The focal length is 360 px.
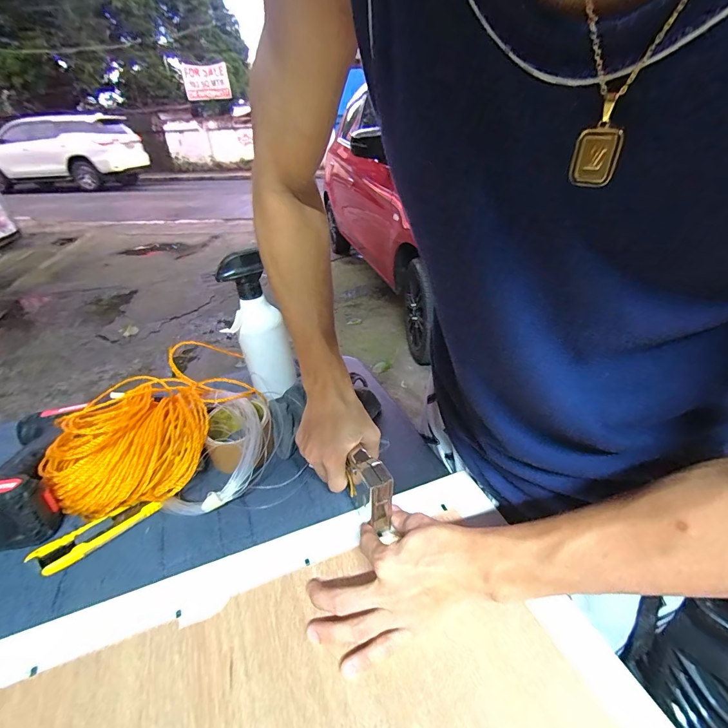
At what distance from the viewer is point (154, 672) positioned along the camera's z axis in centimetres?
27.6

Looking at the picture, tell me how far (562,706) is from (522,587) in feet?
0.297

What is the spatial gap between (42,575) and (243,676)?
0.239m

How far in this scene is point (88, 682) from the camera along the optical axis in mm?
272

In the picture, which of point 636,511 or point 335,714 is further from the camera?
point 335,714

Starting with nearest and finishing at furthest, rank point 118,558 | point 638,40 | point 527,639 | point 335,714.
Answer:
point 638,40
point 335,714
point 527,639
point 118,558

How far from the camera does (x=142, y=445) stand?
427 mm

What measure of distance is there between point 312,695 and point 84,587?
250 mm

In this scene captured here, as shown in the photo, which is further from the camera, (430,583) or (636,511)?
(430,583)

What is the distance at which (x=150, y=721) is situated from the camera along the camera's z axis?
253mm

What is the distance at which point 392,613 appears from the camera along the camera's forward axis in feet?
0.914

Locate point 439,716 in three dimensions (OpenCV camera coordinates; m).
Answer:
(0.052, 0.244, 0.250)

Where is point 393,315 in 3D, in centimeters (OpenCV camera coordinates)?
(22.9, -37.9, 281.3)

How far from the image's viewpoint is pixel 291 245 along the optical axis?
358 millimetres

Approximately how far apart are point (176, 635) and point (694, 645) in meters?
0.726

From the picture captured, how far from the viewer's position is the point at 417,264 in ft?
5.977

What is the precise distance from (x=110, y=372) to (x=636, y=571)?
2.685 m

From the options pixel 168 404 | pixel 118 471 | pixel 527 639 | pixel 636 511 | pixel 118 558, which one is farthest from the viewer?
pixel 168 404

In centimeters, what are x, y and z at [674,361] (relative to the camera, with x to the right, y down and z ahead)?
(19.1, -0.1, 22.2)

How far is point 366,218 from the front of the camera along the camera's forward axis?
2.039 metres

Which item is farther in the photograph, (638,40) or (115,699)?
(115,699)

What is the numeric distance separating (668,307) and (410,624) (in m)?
0.277

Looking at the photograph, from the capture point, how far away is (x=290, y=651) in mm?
285
